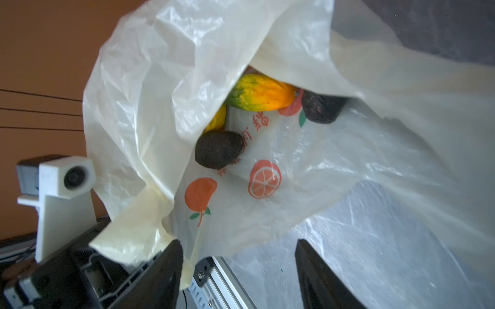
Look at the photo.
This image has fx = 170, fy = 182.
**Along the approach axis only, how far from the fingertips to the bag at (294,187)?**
Around 4.6 in

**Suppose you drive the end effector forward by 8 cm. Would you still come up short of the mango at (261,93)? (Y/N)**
Y

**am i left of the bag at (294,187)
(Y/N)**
Y

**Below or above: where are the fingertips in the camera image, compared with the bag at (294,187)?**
Below

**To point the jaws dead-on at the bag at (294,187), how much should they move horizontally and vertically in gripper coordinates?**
2.8 in right, 2.1 in down

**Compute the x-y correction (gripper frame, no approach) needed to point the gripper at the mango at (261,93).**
1.0 in right, 2.0 in up

